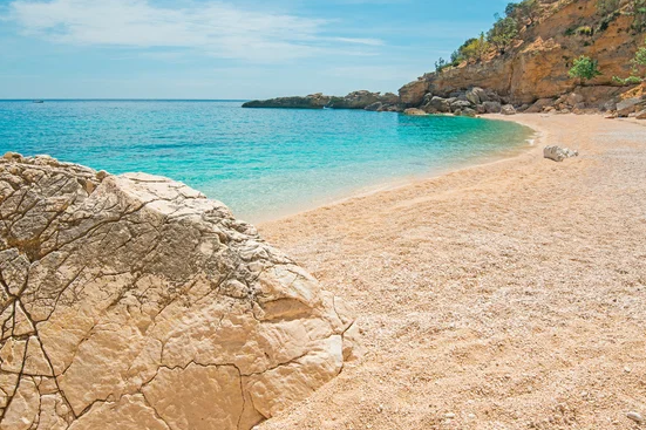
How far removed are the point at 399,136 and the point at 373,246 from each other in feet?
94.3

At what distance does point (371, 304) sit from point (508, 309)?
1438 mm

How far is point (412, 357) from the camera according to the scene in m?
3.59

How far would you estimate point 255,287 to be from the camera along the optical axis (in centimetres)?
343

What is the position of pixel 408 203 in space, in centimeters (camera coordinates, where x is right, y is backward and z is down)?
(213, -1031, -29)

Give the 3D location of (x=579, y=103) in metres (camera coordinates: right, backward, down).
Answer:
(28.81, -46.48, -12.50)

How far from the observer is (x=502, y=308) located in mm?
4353

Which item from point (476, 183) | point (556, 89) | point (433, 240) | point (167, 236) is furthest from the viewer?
point (556, 89)

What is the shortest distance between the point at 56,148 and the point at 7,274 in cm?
3089

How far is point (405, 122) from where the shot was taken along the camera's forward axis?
51.1 metres

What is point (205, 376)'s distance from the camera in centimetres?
306

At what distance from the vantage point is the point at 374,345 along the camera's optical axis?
12.7 feet

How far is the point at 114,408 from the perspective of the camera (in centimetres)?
285

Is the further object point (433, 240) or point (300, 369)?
point (433, 240)

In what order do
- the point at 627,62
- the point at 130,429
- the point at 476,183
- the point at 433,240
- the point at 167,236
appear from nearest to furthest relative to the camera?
the point at 130,429 < the point at 167,236 < the point at 433,240 < the point at 476,183 < the point at 627,62

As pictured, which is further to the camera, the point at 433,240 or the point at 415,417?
the point at 433,240

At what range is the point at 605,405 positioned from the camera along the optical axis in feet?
8.97

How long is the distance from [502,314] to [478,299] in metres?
0.40

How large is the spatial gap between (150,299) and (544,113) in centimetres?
5565

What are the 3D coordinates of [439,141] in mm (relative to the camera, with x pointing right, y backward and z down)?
(8128, -28982, -5175)

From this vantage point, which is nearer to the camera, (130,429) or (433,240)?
(130,429)

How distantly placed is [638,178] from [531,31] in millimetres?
55499

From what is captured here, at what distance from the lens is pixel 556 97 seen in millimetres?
51639
